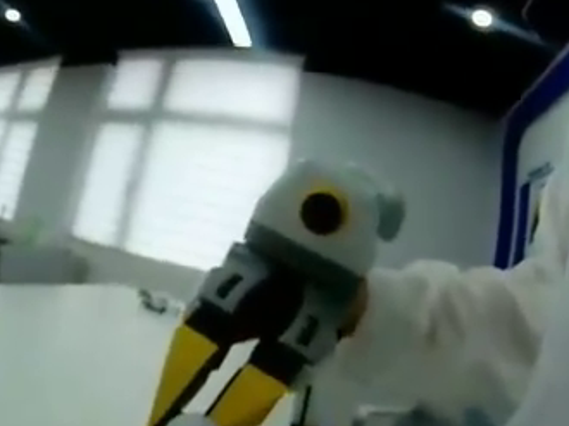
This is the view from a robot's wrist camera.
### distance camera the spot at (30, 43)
2.75 m.

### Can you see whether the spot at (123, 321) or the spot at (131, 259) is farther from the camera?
The spot at (131, 259).

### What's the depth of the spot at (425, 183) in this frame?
2.43 m.

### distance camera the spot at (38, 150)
2.62 m.

